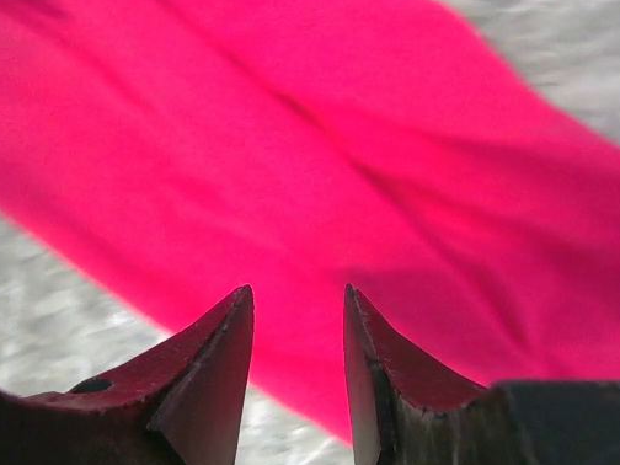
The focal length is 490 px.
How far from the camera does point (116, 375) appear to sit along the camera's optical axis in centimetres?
8.2

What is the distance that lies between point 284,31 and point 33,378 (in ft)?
0.68

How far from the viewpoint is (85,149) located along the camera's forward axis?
0.681ft

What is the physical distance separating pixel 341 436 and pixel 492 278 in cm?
9.4

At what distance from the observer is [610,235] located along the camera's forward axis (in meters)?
0.17

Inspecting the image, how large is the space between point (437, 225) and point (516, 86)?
0.182ft

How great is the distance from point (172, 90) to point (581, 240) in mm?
162

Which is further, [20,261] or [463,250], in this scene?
[20,261]

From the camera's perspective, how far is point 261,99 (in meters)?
0.19

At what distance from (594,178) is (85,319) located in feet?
0.73

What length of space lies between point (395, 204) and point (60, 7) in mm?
156

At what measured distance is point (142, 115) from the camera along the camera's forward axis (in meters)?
0.20

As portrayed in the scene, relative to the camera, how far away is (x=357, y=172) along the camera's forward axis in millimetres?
183

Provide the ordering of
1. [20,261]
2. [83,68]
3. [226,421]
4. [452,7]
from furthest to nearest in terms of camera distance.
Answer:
[20,261] > [83,68] > [452,7] > [226,421]

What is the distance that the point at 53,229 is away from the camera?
215 millimetres

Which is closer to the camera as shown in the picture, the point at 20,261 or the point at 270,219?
the point at 270,219

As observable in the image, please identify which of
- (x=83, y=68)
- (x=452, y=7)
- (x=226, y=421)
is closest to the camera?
(x=226, y=421)

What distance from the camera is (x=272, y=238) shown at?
0.19 m

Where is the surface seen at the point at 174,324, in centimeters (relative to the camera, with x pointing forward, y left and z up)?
(21.1, 6.0, -4.0)

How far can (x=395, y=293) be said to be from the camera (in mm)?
186

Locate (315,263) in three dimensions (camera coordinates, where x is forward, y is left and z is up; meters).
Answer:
(0.191, -0.002, -0.012)

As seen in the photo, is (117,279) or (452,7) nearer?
(452,7)

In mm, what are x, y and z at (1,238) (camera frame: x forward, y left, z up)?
(228, 146, -3)
